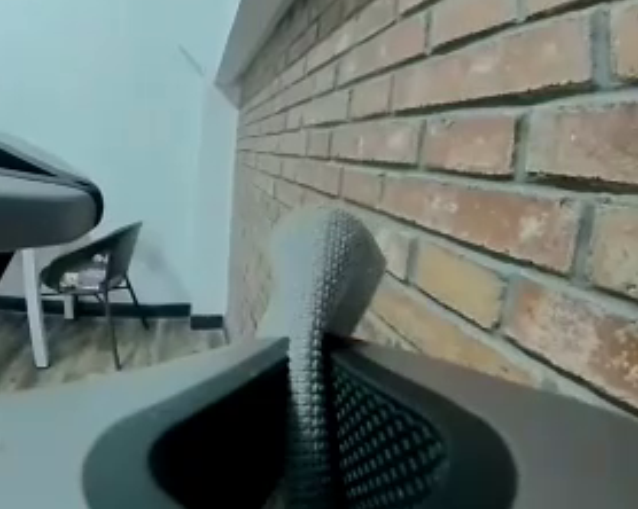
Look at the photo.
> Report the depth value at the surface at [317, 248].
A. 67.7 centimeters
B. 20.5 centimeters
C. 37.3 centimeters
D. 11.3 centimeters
D
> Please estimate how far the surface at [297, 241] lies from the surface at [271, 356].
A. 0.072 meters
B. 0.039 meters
B
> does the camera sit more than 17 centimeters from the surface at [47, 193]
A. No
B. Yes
A
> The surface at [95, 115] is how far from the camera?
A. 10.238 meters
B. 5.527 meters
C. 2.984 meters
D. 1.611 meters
D
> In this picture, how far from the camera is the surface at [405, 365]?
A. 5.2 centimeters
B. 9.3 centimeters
B
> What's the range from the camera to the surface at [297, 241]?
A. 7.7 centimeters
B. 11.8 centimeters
B
